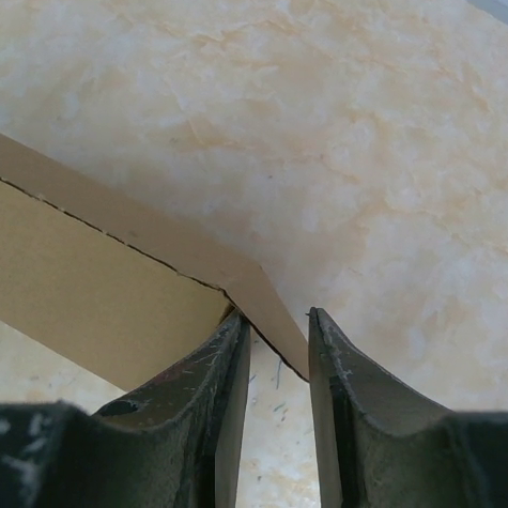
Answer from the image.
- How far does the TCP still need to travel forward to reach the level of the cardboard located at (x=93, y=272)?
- ~2.9cm
